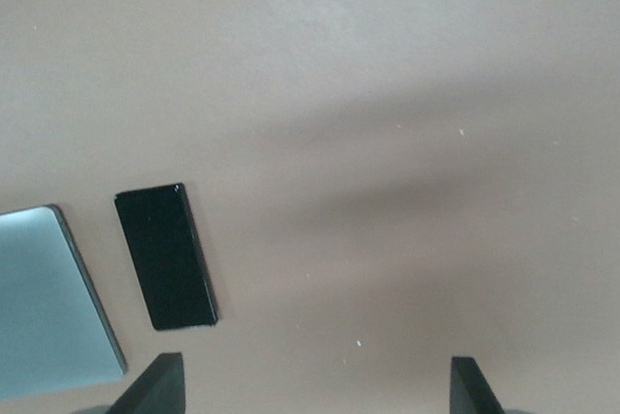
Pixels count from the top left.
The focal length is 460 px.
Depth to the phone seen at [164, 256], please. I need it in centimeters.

47.3 cm

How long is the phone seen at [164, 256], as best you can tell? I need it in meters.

0.161 m

